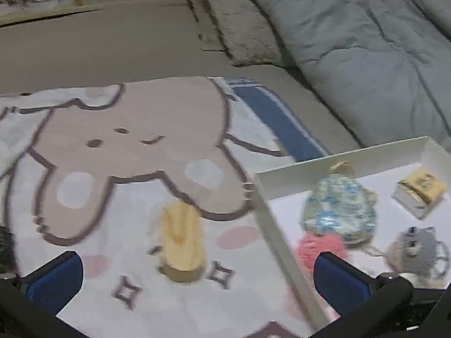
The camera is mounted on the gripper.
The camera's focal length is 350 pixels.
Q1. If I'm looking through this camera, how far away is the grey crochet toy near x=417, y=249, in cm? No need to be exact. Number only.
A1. 30

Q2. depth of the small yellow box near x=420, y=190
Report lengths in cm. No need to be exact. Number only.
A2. 40

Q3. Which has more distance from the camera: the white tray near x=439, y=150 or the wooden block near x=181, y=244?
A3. white tray

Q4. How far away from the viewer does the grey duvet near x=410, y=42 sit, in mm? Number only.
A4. 587

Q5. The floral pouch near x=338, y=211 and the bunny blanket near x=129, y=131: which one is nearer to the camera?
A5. floral pouch

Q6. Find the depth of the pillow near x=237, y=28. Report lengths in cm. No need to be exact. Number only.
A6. 79

